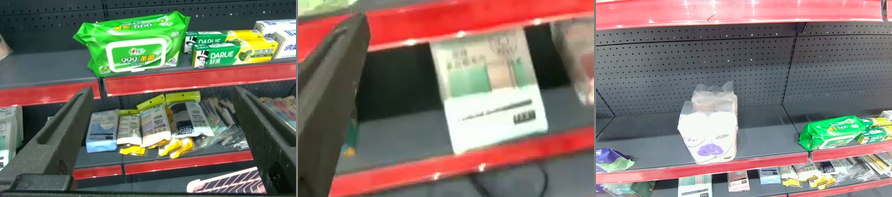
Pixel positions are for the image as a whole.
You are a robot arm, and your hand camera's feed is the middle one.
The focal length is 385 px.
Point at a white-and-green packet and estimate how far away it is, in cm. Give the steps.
Pixel: (491, 86)
Edges: (442, 99), (535, 77)
Apparent span = √((535 - 442)² + (99 - 77)²) = 96 px
Real span ≈ 17.1 cm
Distance = focal length × real span / apparent span = 385 × 17.1 / 96 = 68.6 cm
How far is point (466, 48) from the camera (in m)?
0.685
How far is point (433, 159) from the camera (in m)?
0.665
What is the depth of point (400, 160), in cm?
66.3
